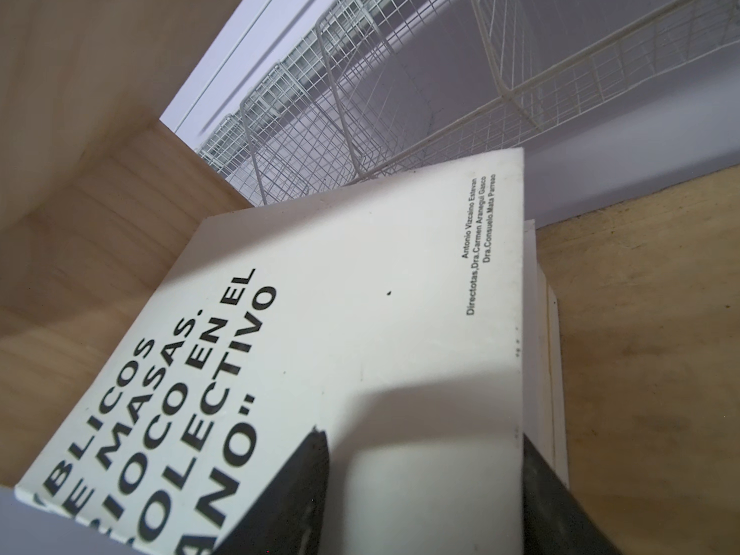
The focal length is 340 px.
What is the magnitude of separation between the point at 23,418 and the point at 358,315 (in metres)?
0.181

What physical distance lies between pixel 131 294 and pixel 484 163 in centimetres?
22.1

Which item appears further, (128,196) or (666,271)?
(128,196)

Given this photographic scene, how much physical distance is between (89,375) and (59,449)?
0.035 meters

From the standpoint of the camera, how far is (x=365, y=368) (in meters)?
0.112

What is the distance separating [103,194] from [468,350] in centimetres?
24.3

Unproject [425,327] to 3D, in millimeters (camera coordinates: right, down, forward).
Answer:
(19, 15, 108)

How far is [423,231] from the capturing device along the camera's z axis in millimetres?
132

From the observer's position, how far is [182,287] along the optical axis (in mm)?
228

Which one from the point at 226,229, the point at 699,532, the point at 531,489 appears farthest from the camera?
the point at 226,229

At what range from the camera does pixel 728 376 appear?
0.366 ft

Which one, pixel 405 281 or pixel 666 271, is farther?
pixel 666 271

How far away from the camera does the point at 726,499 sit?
98 millimetres

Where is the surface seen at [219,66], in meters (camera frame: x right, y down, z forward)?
(-0.169, -0.227, 0.398)

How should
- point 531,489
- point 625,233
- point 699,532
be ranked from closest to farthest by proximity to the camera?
point 531,489 < point 699,532 < point 625,233

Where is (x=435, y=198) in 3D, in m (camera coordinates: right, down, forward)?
(0.029, -0.032, 0.140)

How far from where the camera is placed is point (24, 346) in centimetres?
19.5

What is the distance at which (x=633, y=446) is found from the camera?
0.122 metres

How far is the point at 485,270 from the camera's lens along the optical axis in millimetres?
107

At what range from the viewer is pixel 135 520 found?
13.3 centimetres

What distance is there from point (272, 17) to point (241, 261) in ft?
0.926

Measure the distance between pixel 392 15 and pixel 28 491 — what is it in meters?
0.367

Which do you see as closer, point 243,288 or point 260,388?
point 260,388
